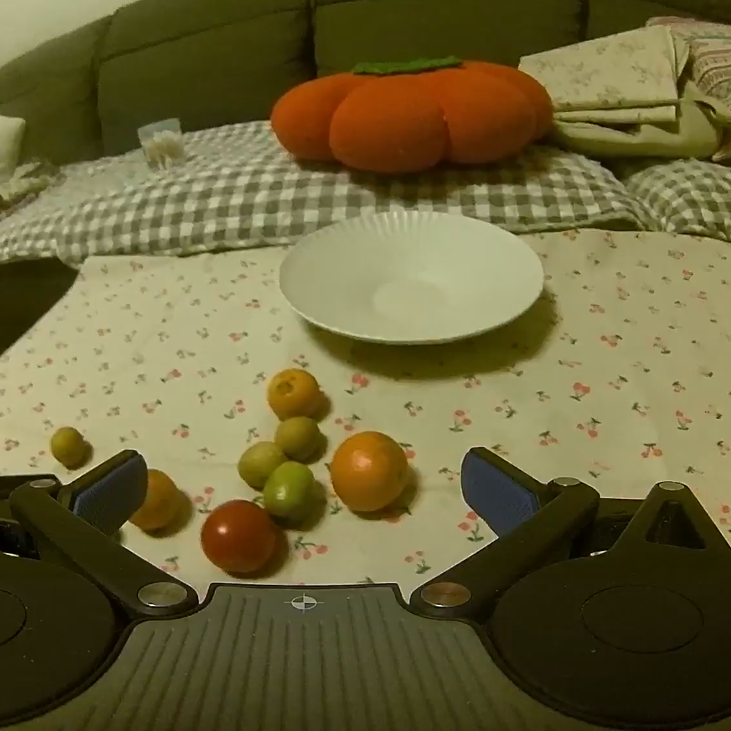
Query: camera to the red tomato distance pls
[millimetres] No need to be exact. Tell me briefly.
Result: 215 mm, roughly.
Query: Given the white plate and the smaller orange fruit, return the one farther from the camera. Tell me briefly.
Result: The more distant is the white plate.
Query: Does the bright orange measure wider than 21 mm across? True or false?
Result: True.
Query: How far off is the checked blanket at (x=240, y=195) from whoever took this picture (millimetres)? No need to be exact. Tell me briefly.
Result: Estimated at 552 mm.
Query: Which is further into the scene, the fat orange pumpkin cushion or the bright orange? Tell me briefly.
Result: The fat orange pumpkin cushion is further.
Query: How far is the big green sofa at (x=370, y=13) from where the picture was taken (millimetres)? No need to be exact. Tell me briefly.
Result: Approximately 855 mm.
